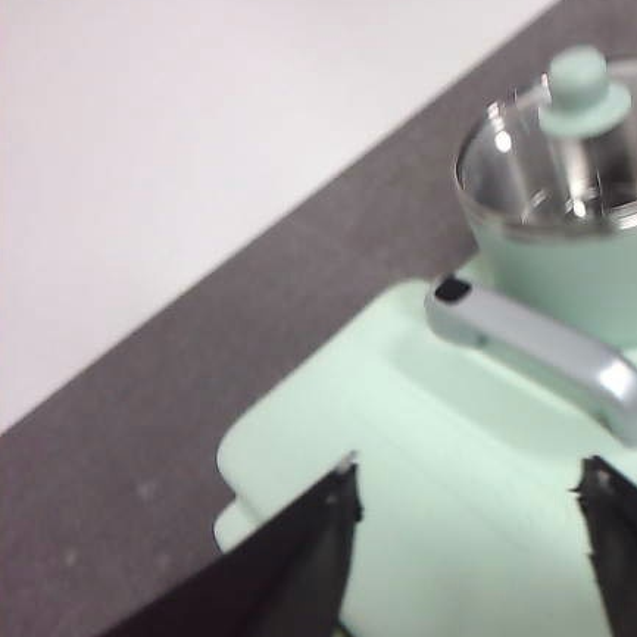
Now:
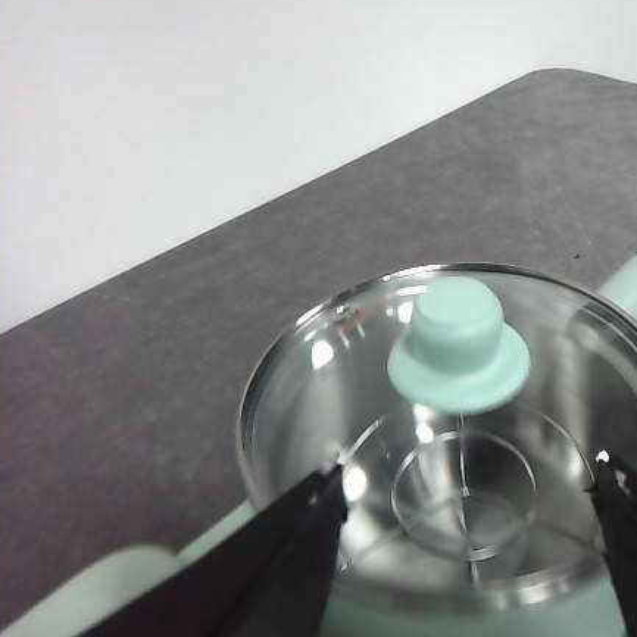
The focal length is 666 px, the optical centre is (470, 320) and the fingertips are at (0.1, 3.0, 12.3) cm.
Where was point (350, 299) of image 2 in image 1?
[513, 103]
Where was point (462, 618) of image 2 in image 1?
[603, 238]
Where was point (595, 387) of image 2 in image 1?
out of view
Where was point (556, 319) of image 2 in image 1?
out of view
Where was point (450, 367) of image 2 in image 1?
[578, 105]
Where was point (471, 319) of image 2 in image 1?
[586, 69]
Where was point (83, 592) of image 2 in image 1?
[384, 312]
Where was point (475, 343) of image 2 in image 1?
[592, 86]
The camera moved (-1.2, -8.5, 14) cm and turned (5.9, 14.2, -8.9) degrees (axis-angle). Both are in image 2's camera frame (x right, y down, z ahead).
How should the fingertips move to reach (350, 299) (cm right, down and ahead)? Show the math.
Match in image 1: (513, 103)
Lens distortion: small
Corrected for the turn = (513, 103) rotated by (-5.9, -14.2, 8.9) degrees = (376, 171)
Parallax in y = 171 - 299 = -128 px
Pixels from centre = 171 - 320 = -149 px
Depth = (focal length × move down - pixels from centre × move ahead) / parallax = (666 × (-8.5) - (-149) × 14) / (-128) = (-5661 - (-2086)) / (-128) = -3575 / (-128) = 27.9 cm
Right of the camera = (x - centre x) × depth / focal length = (350 - 470) × 27.9 / 666 = -5.0 cm
Down from the camera = (y - centre y) × depth / focal length = (299 - 320) × 27.9 / 666 = -0.9 cm
Offset = (right, down, depth) - fingertips = (-5.0, -0.9, 27.9) - (0.1, 3.0, 12.3) = (-5.1, -3.9, 15.6) cm
Between the fingers? no
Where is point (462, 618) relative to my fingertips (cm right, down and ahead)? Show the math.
Match in image 1: (603, 238)
Lens distortion: small
Corrected for the turn = (603, 238) rotated by (-5.9, -14.2, 8.9) degrees = (442, 316)
Parallax in y = 316 - 618 = -302 px
Pixels from centre = 316 - 320 = -4 px
Depth = (focal length × move down - pixels from centre × move ahead) / parallax = (666 × (-8.5) - (-4) × 14) / (-302) = (-5661 - (-56)) / (-302) = -5605 / (-302) = 18.6 cm
Right of the camera = (x - centre x) × depth / focal length = (462 - 470) × 18.6 / 666 = -0.2 cm
Down from the camera = (y - centre y) × depth / focal length = (618 - 320) × 18.6 / 666 = 8.3 cm
Offset = (right, down, depth) - fingertips = (-0.2, 8.3, 18.6) - (0.1, 3.0, 12.3) = (-0.3, 5.3, 6.3) cm
Between the fingers? no
